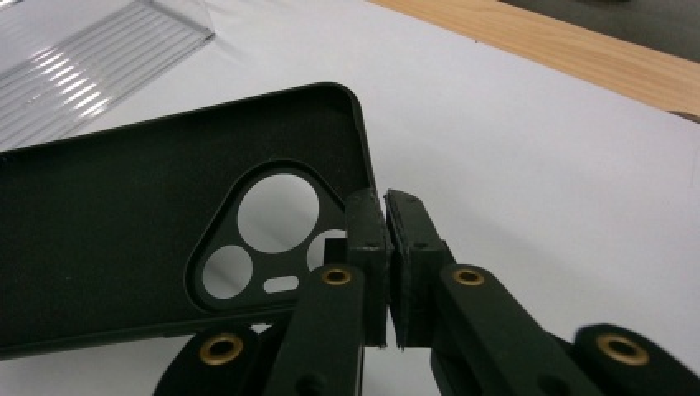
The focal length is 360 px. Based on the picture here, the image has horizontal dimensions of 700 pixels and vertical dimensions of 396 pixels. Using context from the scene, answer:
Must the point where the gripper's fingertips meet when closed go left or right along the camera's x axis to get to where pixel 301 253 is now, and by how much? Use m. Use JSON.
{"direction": "left", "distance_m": 0.022}

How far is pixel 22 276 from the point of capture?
0.362 feet

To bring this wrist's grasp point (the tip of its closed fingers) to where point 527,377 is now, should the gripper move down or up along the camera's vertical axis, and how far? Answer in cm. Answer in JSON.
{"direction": "down", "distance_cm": 1.6}

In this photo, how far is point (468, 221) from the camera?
17.9cm

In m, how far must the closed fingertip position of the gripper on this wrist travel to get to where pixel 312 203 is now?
0.080

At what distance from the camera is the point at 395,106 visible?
0.225m

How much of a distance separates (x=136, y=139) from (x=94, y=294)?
0.053 metres

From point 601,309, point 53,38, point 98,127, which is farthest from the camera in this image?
point 53,38

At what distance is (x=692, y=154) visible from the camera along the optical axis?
19.8 centimetres

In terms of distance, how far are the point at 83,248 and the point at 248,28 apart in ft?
0.720

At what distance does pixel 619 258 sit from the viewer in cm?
16.6

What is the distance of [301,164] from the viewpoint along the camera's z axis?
0.111 metres

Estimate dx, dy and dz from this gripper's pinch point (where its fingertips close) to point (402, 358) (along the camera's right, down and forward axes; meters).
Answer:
(0.013, 0.059, 0.033)

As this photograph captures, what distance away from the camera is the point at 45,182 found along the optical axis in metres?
0.126

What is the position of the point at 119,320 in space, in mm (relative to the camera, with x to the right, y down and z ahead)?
(-64, 35, 100)

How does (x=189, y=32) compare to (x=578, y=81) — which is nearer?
(x=578, y=81)

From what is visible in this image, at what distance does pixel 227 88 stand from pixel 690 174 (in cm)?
27.5

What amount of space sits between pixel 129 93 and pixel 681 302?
32.4 centimetres

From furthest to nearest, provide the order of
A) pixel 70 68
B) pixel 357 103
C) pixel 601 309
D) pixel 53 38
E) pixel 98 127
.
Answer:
pixel 53 38
pixel 70 68
pixel 98 127
pixel 601 309
pixel 357 103

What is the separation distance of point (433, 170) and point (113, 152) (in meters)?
0.148

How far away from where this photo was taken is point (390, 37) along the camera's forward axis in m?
0.264

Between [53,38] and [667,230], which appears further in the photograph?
[53,38]

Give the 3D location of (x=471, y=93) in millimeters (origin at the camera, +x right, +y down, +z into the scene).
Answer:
(78, -67, 229)

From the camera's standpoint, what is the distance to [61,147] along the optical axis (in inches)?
4.94

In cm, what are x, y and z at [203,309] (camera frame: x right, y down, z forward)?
(-4.0, 3.1, 9.8)

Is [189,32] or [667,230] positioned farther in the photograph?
[189,32]

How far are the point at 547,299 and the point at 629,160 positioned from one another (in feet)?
0.335
